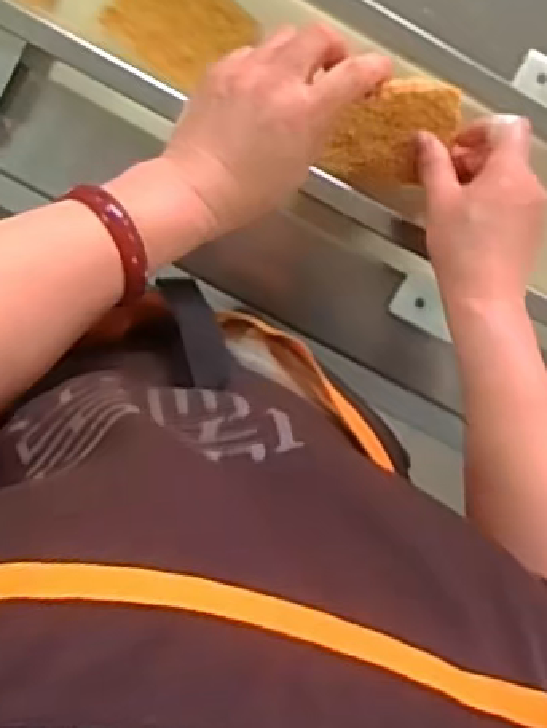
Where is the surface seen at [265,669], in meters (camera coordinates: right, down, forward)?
(-0.002, 0.078, 0.248)

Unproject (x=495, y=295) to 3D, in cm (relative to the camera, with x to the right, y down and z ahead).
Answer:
(13.1, -4.2, 53.4)

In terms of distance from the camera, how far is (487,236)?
53.7cm

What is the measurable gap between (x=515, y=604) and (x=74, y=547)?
0.15m

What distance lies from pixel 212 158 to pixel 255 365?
5.02 inches

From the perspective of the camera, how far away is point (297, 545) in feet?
0.98

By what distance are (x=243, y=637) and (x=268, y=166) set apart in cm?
31.0

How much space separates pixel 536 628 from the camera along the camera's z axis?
317mm

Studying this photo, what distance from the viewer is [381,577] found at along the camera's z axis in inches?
11.74

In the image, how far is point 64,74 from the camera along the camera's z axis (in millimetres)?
605

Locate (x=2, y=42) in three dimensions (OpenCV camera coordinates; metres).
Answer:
(-0.178, -0.211, 0.575)

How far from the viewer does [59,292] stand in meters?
0.43

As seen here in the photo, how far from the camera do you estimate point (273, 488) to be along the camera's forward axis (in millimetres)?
332

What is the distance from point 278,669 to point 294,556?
0.153 feet

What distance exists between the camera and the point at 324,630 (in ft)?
0.87

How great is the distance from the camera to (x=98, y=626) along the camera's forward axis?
9.47 inches
